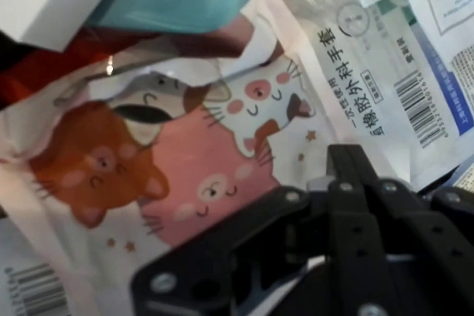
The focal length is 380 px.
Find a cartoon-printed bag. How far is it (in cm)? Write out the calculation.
Pixel: (117, 162)
Edges: (23, 233), (322, 76)
Apparent span = √((322 - 23)² + (233 - 76)²) = 338 px
True span ≈ 13.5 cm
Distance = focal length · true span / apparent span = 380 · 13.5 / 338 = 15.2 cm
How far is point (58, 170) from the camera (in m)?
0.142
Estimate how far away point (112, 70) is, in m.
0.162
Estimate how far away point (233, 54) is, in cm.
15.8
